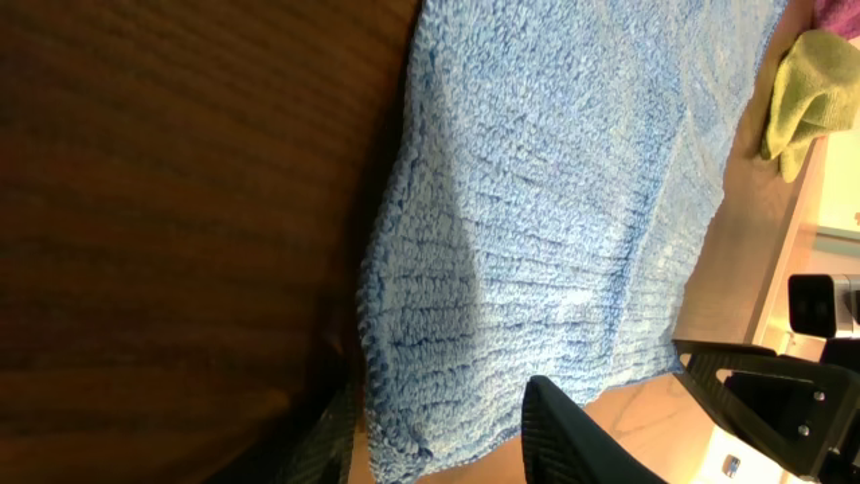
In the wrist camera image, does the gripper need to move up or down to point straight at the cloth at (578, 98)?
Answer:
Up.
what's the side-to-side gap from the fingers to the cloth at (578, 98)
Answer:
Close to 47 millimeters right.
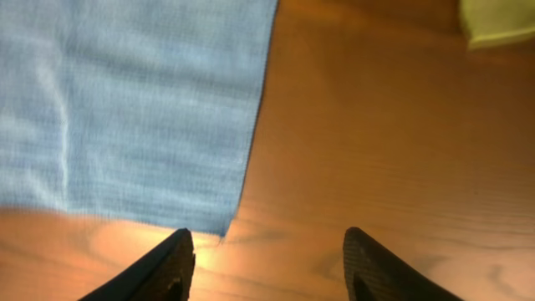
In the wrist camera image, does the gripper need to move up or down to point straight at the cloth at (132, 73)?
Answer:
Up.
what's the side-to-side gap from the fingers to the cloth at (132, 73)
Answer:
Close to 109 millimeters left.
